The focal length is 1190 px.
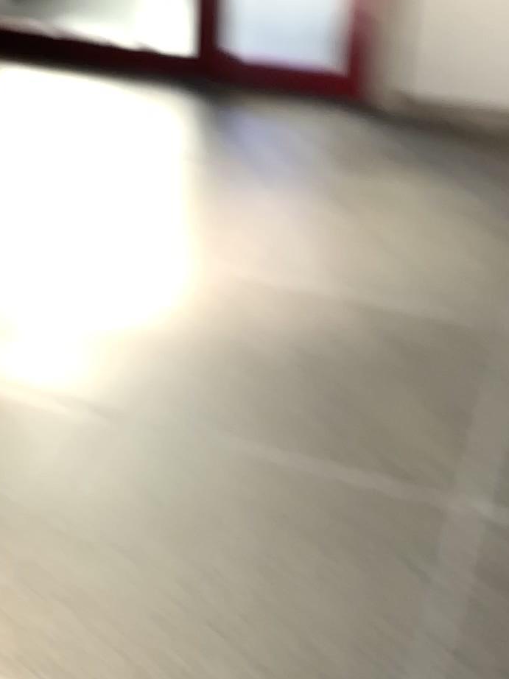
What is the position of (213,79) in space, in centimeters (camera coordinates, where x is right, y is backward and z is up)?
(-14, -417, 93)

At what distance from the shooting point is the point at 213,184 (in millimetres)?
3415

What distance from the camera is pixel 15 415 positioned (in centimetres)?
236

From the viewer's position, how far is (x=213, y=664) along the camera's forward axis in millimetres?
1833

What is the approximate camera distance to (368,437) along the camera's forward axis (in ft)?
7.76

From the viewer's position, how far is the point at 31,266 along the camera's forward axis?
114 inches

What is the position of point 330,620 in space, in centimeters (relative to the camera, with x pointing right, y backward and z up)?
(11, -193, -43)

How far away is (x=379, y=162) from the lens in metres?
3.63

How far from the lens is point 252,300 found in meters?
2.82

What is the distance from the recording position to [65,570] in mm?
1981

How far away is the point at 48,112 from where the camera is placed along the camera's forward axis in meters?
3.87

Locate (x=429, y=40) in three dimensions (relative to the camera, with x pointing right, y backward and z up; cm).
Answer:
(57, -382, 97)
